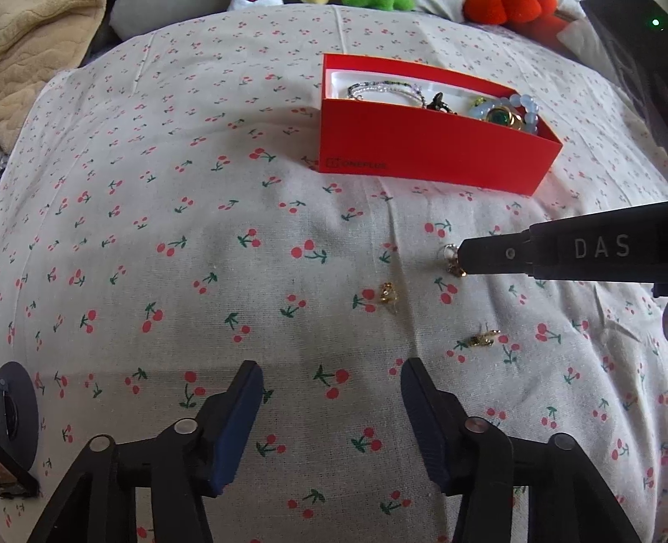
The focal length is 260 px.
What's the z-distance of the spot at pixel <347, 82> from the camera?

0.209 metres

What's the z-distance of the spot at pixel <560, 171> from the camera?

0.228 metres

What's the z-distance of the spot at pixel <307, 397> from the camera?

0.126 metres

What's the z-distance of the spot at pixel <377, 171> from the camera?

0.202 metres

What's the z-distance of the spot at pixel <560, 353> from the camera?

0.135 metres

